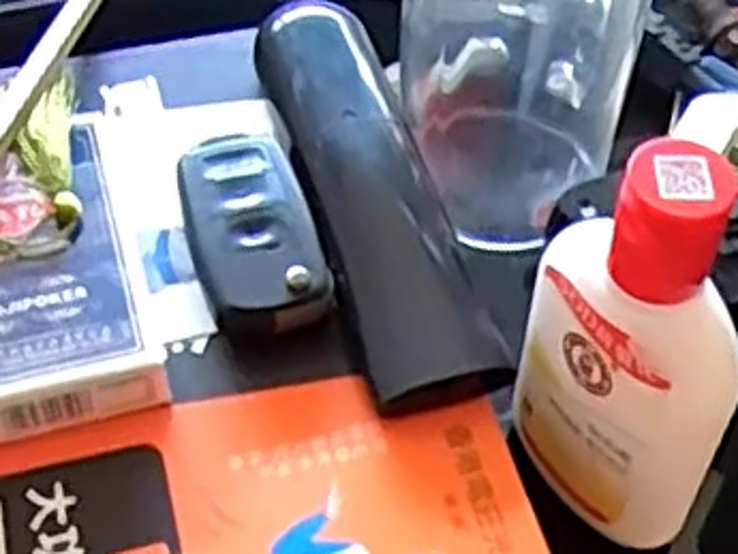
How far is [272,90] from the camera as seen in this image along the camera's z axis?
375 mm

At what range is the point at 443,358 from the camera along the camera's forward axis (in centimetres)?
31.5

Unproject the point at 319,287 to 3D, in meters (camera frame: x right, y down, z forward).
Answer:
(-0.013, 0.003, 0.323)

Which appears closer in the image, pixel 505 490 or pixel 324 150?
pixel 505 490

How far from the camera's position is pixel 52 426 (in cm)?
30.7

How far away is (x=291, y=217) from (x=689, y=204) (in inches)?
4.50

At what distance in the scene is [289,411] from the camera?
318mm

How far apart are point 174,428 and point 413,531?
65 mm

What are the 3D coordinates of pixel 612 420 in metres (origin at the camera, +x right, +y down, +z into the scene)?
(0.061, 0.036, 0.311)

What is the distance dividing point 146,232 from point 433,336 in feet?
0.281

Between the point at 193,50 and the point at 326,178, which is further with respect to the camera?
the point at 193,50

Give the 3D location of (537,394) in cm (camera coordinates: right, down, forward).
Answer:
(4.6, 3.2, 34.1)

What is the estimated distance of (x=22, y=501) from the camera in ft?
0.983

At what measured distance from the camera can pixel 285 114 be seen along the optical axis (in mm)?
365

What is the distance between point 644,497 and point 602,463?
14 mm

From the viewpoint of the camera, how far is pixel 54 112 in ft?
1.132

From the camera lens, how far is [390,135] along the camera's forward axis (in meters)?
0.352

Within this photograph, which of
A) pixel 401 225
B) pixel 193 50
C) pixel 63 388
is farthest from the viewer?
pixel 193 50

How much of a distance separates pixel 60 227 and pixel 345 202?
0.077 meters

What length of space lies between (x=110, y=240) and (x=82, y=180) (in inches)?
0.83

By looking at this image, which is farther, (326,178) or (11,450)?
(326,178)

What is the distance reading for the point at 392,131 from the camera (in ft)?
1.161

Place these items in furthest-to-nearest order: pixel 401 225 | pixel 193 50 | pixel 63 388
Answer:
1. pixel 193 50
2. pixel 401 225
3. pixel 63 388
